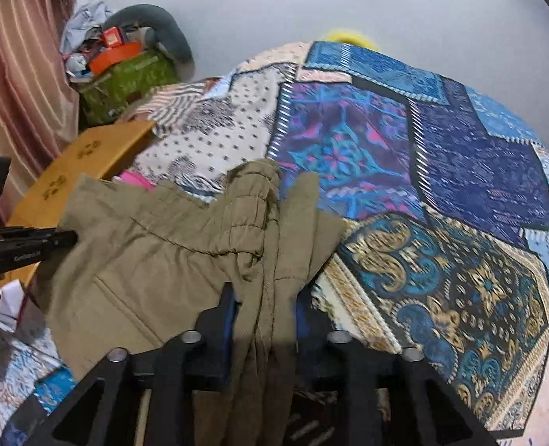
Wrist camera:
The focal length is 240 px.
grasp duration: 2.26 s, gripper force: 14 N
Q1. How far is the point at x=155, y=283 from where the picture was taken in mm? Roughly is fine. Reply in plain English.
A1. Around 138 millimetres.

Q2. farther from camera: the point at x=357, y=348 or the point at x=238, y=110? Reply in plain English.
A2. The point at x=238, y=110.

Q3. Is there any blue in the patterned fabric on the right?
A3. Yes, several of its patches are blue.

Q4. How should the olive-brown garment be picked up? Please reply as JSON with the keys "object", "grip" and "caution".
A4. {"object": "olive-brown garment", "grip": "pinch a raised fold gently", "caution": "avoid catching the patterned fabric underneath"}

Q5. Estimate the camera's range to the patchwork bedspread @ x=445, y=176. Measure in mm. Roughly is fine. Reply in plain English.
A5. I'd say 243 millimetres.

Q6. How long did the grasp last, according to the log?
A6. The grasp lasted 2.26 s.

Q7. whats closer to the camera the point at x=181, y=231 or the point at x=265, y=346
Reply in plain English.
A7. I'd say the point at x=265, y=346.

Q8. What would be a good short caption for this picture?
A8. Gripper at a garment on patchwork fabric

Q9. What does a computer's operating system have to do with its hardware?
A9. It manages the hardware for programs

